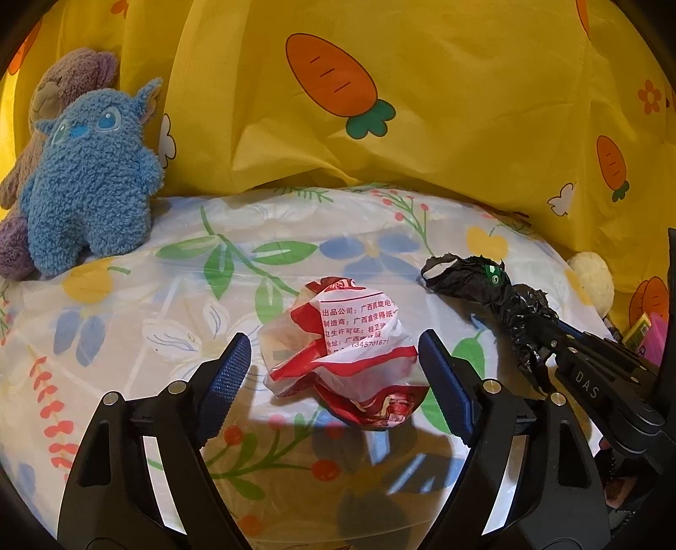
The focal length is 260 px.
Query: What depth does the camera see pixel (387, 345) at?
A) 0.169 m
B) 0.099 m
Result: B) 0.099 m
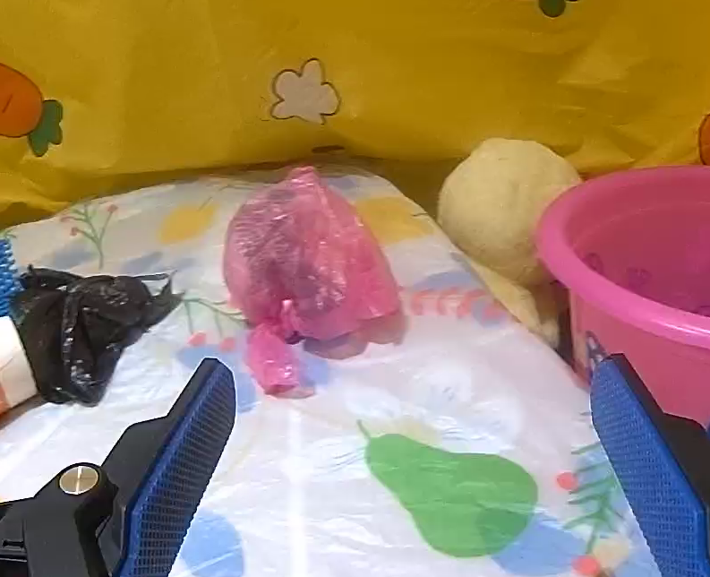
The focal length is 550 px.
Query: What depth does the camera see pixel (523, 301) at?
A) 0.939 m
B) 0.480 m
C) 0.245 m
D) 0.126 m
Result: B) 0.480 m
